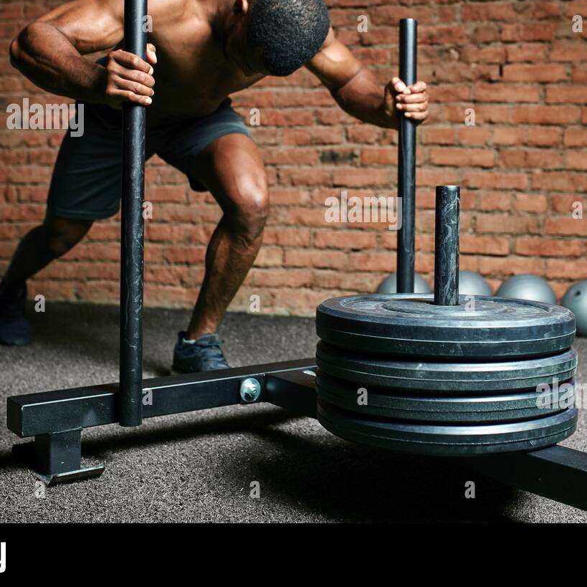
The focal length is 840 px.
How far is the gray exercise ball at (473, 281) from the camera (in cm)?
359.0
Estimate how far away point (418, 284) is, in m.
3.654
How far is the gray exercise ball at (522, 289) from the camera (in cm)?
355.9
